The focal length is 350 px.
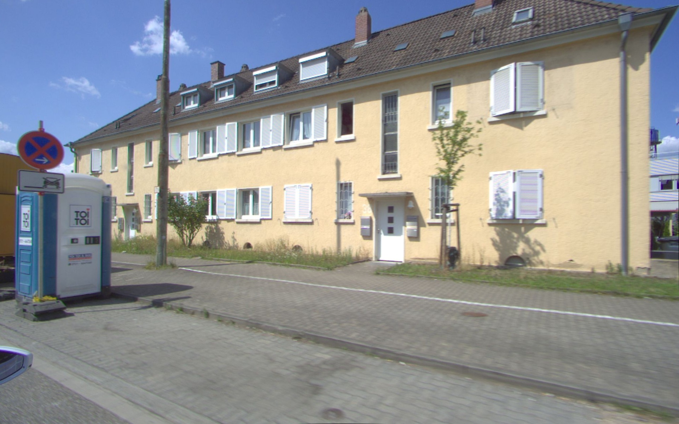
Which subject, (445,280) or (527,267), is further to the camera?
(527,267)

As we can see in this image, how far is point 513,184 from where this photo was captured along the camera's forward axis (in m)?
9.77

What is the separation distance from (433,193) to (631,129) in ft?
16.9

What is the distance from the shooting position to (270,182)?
14639 millimetres

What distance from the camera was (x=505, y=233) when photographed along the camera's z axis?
10.1m

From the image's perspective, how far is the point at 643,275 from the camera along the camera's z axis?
8469 mm

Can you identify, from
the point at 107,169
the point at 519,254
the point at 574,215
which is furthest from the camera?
the point at 107,169

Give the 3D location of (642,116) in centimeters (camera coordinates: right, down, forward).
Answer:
(747, -242, 857)

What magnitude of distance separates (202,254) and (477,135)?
34.2 ft

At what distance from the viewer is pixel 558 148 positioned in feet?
31.0

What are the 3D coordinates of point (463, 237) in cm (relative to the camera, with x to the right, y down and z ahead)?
(379, 56, 1066)

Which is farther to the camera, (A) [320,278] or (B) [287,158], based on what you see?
(B) [287,158]

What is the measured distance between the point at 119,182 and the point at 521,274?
21.5m

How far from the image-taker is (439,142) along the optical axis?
11.1m

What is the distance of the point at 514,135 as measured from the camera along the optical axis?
10.00 metres

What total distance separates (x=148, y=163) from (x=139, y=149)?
1012mm

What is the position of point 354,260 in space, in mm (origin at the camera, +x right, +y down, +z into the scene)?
(466, 1347, 11461)

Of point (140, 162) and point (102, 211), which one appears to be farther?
point (140, 162)

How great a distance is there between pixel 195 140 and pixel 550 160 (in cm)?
1506

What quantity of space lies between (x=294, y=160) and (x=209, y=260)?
196 inches

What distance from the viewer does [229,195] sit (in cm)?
1577

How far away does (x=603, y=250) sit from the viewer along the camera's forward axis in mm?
8893

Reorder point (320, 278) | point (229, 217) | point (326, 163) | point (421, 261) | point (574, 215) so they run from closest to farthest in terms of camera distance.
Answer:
point (320, 278) < point (574, 215) < point (421, 261) < point (326, 163) < point (229, 217)
